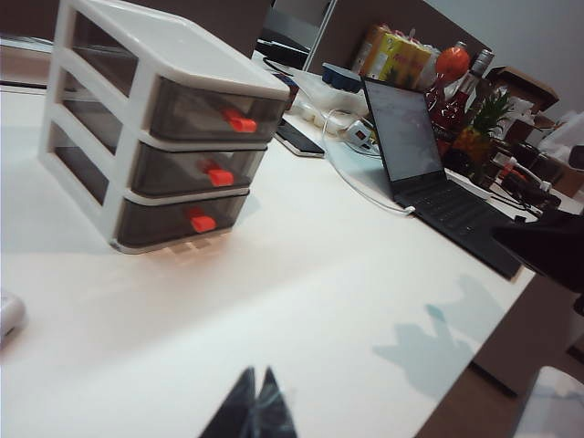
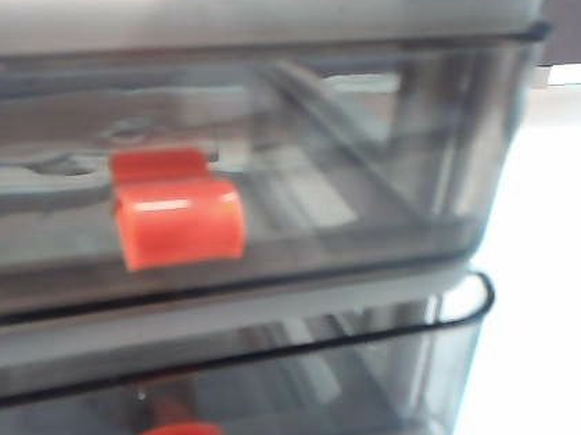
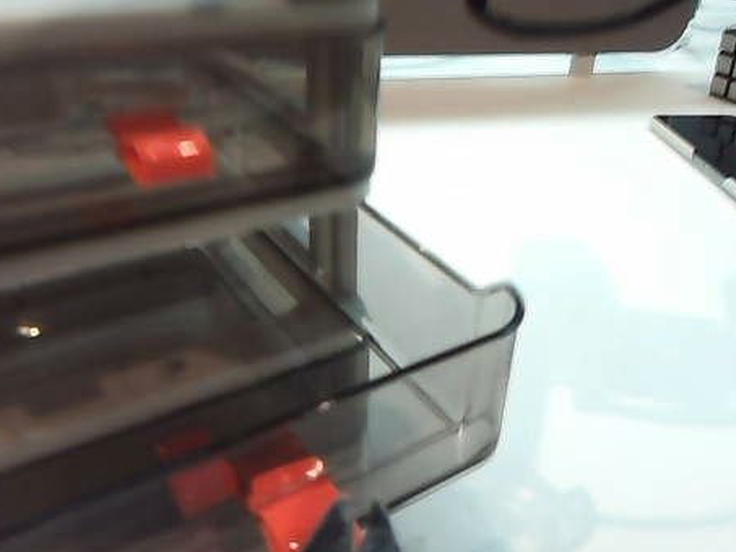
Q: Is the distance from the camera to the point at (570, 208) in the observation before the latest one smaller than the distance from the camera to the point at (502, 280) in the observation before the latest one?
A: no
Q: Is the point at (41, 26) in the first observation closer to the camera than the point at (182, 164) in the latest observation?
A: no
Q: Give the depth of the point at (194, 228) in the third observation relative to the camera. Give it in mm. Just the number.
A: 188
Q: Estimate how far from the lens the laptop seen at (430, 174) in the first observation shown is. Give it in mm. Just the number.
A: 866
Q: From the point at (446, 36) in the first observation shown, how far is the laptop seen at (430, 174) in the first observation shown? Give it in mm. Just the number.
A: 688
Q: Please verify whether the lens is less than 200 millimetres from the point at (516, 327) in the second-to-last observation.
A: no
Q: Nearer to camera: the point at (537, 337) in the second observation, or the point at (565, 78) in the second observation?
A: point at (537, 337) in the second observation
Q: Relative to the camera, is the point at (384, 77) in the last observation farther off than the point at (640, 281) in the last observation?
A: yes
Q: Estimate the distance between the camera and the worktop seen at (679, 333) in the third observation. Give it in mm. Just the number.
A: 327
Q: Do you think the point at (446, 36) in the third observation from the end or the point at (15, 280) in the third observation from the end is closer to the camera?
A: point at (15, 280) in the third observation from the end
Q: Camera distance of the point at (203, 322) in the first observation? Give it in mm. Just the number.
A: 311
